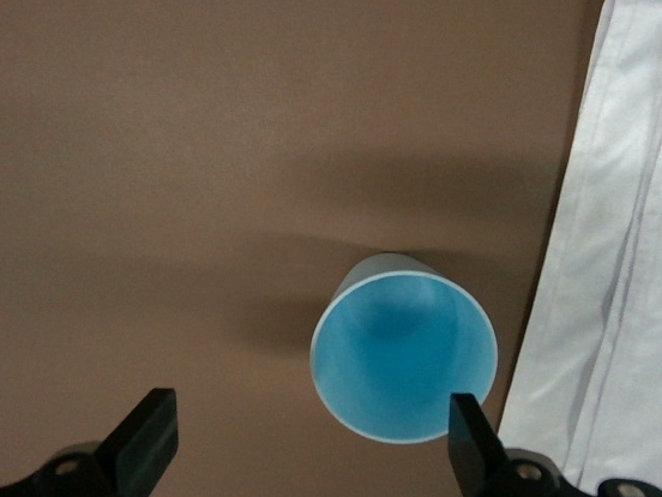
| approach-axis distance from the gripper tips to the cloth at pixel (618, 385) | 11.0 cm |
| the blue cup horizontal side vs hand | right |
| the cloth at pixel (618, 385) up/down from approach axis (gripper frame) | down by 3.6 cm |
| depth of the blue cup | 27.3 cm |
